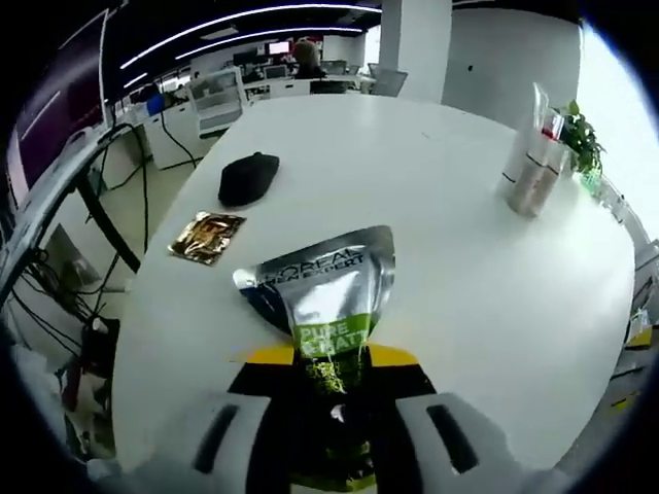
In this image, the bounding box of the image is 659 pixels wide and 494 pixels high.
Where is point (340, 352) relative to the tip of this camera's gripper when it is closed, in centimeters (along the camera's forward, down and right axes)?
(-2.6, 0.1, 0.6)

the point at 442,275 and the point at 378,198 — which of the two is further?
the point at 378,198

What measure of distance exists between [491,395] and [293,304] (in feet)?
0.517

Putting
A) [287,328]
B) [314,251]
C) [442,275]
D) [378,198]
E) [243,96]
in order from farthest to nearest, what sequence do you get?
[243,96]
[378,198]
[442,275]
[314,251]
[287,328]

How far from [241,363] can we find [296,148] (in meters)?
0.323

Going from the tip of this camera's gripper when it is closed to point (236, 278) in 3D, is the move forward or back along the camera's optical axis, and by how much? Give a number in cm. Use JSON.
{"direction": "forward", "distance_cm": 2.0}

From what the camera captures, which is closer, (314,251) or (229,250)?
(314,251)

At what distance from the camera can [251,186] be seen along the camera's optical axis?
22.7cm

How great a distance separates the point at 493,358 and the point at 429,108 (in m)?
0.941

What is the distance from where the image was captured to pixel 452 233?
0.203m

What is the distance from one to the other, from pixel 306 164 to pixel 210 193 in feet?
0.459

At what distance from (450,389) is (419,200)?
20.3cm

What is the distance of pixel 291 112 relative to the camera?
1.746 ft

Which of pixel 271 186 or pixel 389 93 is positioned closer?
pixel 271 186

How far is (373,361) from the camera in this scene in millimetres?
88

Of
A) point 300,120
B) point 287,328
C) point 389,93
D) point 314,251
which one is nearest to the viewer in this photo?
point 287,328

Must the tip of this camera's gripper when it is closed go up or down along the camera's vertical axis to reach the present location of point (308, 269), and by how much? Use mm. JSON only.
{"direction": "up", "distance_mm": 37}

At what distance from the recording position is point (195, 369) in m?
0.112

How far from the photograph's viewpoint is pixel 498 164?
0.365m

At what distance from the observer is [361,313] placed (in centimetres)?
11.2

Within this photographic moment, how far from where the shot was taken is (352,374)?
8.9cm

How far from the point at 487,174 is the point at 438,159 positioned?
0.105 m

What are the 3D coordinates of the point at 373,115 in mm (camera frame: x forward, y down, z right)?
(509, -361, 110)

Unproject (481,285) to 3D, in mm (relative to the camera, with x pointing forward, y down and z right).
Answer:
(161, 34, 133)

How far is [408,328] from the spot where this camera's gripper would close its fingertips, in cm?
5.8

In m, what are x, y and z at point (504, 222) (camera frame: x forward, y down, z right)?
(0.221, -0.033, 0.226)

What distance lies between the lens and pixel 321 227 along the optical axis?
0.204m
